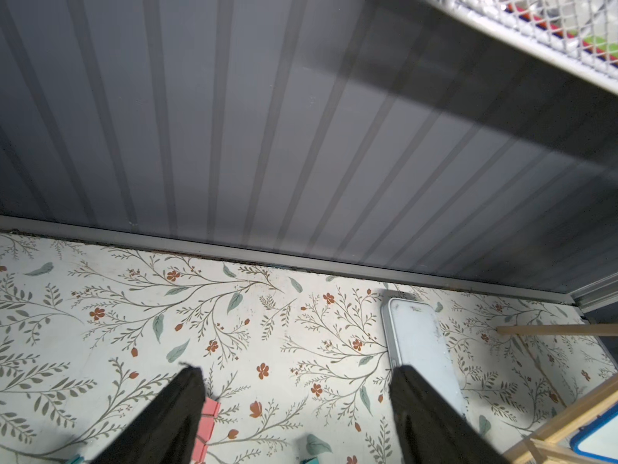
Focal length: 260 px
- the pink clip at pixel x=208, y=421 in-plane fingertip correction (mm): left: 91, down: 208
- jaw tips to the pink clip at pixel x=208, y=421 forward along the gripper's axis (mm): 100
